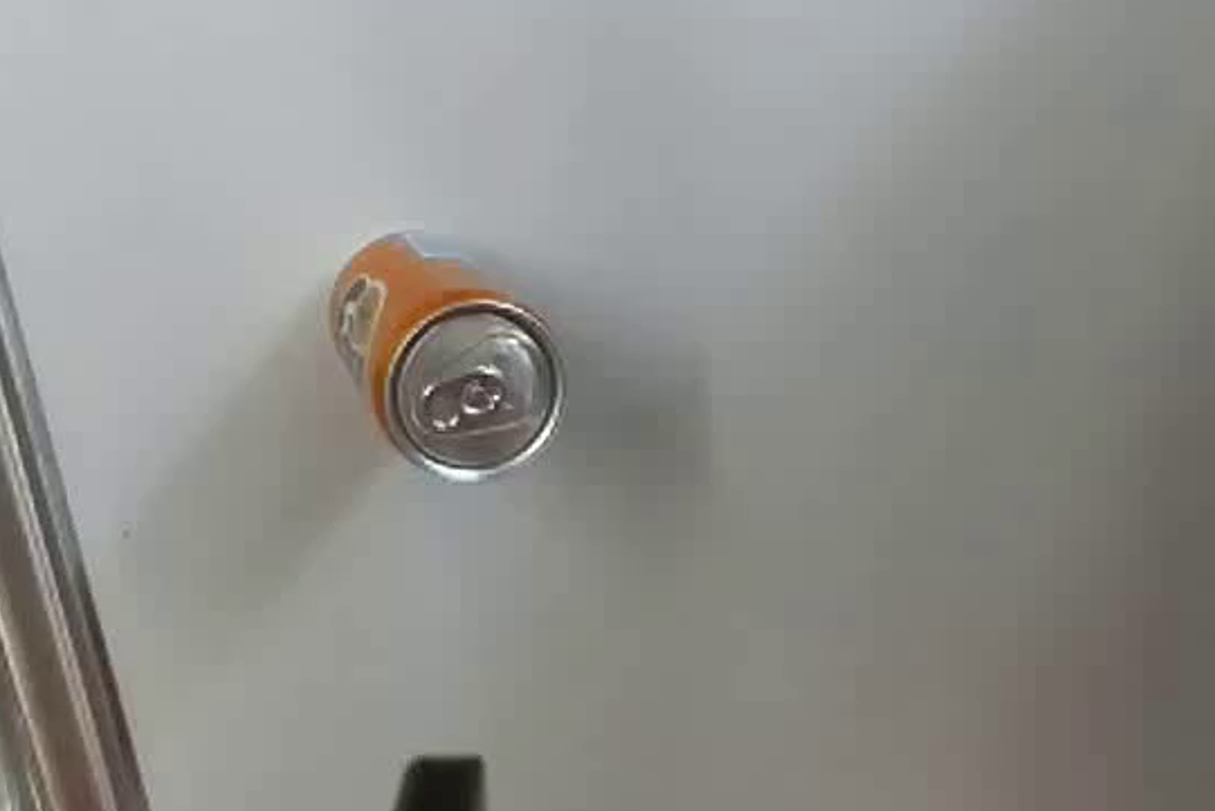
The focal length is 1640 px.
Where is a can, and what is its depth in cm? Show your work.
Location: (439, 340)
Endpoints: (364, 395), (527, 308)
Size in pixels = √((527 − 364)² + (395 − 308)²) = 185 px
Actual size ≈ 5.3 cm
Depth = focal length × actual size / size in pixels = 1640 × 5.3 / 185 = 47.0 cm
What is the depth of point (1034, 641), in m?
0.691
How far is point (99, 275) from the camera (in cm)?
52.5
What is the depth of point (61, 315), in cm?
52.7
